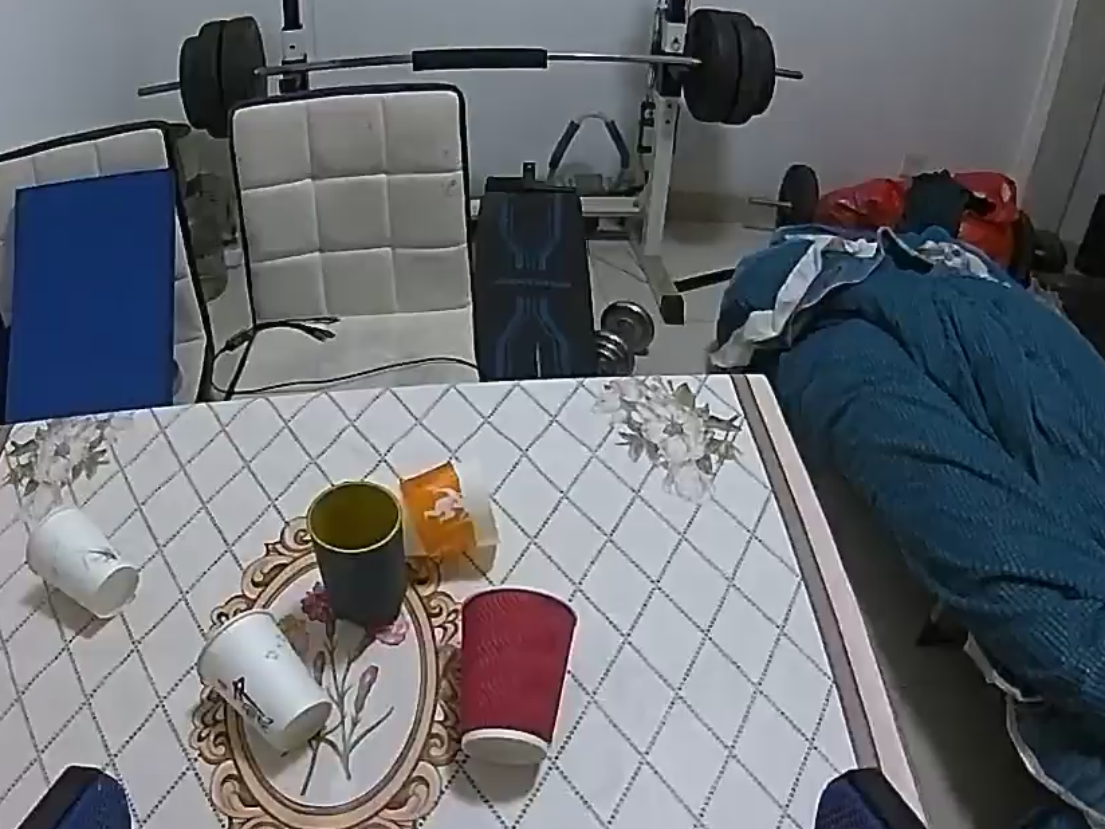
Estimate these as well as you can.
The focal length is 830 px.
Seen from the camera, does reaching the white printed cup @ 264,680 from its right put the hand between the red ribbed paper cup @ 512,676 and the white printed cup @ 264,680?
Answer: Yes
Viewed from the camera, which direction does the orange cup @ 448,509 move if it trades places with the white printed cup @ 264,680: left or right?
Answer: Left
